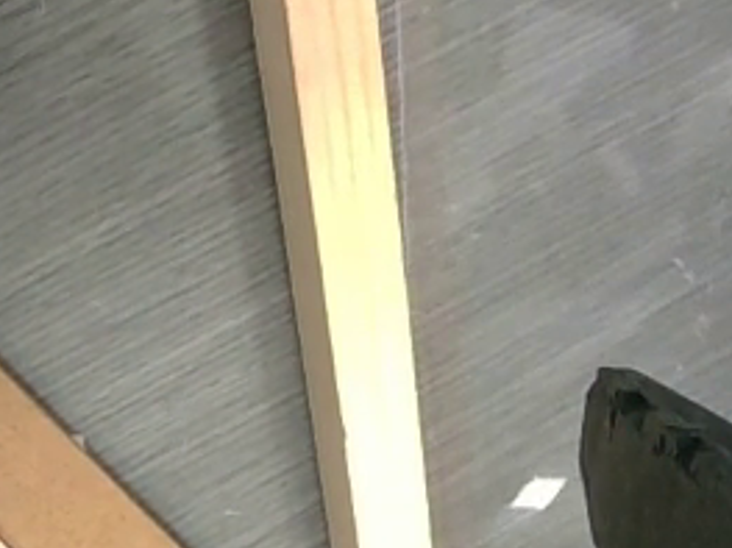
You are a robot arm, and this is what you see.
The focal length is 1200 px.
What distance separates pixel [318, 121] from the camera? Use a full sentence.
The camera sees pixel [318, 121] at a depth of 20.3 cm.
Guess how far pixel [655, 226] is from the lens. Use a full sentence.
The image puts pixel [655, 226] at a depth of 25.6 cm.
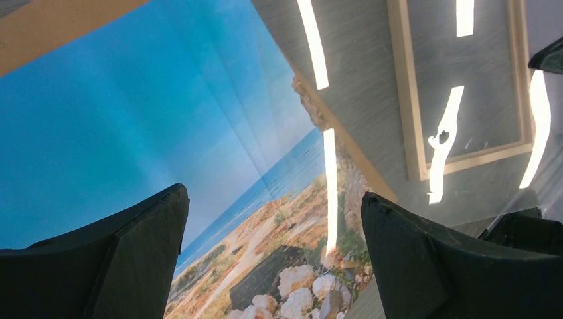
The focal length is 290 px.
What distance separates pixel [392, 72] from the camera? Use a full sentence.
The camera sees pixel [392, 72] at a depth of 40.3 cm.
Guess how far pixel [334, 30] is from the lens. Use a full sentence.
The image puts pixel [334, 30] at a depth of 35.8 cm.
